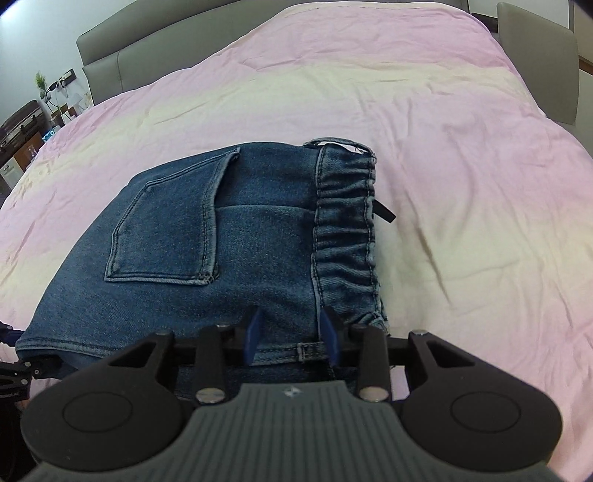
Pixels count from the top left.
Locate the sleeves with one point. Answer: I can't see the sleeves here.
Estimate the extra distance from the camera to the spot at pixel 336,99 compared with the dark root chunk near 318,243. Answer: No dark root chunk in view, so I can't say.
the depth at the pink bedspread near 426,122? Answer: Around 31.5 cm.
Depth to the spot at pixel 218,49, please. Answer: Around 86.8 cm.
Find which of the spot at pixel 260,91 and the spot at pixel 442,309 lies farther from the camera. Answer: The spot at pixel 260,91.
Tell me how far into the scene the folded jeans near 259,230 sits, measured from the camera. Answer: Around 16.5 cm.
